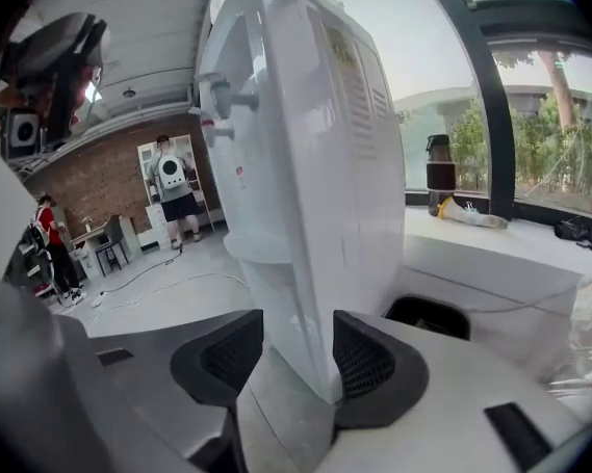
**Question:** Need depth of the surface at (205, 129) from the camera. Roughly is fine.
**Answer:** That's 0.22 m.

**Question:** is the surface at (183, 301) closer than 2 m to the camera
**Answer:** yes

